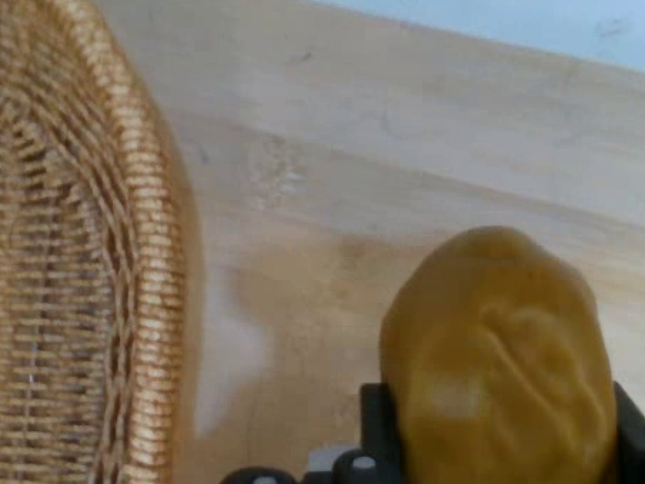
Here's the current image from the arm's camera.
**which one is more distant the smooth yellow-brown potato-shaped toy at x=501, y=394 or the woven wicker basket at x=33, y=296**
the woven wicker basket

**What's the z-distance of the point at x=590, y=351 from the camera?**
6.2 in

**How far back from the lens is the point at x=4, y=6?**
10.8 in

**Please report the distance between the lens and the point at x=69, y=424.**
10.8 in

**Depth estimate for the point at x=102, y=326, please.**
10.9 in

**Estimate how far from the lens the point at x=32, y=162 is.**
11.4 in

